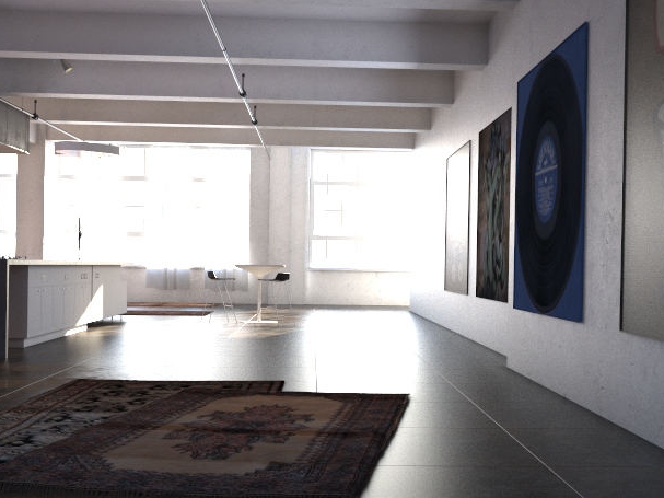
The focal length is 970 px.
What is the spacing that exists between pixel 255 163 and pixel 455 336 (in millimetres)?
11103

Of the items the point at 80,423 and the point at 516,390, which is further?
the point at 516,390

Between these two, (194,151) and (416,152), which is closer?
(416,152)

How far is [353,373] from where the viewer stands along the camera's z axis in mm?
8552

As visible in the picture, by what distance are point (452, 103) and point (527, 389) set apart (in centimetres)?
803

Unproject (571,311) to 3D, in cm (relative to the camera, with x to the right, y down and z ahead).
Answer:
(175, 45, 699)

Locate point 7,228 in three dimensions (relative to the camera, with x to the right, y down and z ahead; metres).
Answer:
(-7.69, -0.49, 23.31)

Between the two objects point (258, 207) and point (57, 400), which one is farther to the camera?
point (258, 207)

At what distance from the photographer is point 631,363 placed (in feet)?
18.6

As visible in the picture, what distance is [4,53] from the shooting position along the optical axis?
12.0m

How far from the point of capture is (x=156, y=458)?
15.1 ft

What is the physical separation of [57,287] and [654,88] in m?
8.38

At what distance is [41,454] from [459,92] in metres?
10.7

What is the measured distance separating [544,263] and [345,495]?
173 inches

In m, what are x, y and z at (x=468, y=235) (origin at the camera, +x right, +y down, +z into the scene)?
(1.87, -0.18, 13.15)

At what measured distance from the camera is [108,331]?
13.4m

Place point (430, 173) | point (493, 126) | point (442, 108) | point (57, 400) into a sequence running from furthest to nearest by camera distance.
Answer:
point (430, 173) → point (442, 108) → point (493, 126) → point (57, 400)

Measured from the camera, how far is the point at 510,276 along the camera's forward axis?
925 centimetres

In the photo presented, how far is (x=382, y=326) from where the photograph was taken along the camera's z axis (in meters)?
15.2

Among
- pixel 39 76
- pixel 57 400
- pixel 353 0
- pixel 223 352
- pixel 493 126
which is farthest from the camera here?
pixel 39 76

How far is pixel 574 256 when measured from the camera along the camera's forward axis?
6933 millimetres

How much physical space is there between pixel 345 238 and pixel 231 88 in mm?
9225

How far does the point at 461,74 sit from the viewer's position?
14189 mm
